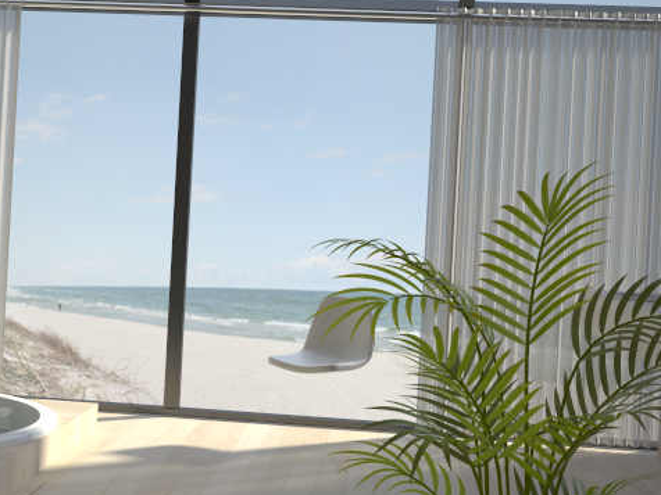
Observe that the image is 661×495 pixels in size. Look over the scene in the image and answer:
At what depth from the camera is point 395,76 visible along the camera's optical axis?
16.4 m

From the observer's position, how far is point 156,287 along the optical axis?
16.3m

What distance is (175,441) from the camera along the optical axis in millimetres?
5540

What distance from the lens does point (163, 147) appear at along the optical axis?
53.4 ft

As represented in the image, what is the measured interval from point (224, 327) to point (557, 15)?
11.0 m

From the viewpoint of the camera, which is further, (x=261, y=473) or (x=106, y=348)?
(x=106, y=348)

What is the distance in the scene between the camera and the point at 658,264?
5.97 meters

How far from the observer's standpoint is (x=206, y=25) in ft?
53.5

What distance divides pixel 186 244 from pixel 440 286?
3.76 m

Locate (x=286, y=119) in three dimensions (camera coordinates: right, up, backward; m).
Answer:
(-0.59, 1.71, -16.43)

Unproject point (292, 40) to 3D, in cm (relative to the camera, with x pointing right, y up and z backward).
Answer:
(-51, 278, -1642)

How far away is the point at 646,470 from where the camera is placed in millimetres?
5590

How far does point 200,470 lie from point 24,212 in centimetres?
1145

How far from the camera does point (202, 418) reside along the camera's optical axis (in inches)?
244

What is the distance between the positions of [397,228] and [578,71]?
10395 mm

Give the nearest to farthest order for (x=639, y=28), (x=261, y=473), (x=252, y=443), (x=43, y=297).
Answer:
(x=261, y=473), (x=252, y=443), (x=639, y=28), (x=43, y=297)

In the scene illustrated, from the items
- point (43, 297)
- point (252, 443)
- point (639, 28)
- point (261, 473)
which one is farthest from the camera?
point (43, 297)

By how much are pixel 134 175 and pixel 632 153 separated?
11.0 m

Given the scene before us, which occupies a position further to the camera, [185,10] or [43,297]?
[43,297]

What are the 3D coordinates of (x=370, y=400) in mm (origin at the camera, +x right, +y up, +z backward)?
(515, -2023, -16477)

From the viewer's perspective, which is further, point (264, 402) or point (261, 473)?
point (264, 402)

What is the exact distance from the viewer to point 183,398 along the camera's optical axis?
16416 millimetres

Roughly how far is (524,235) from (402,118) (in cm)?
1422
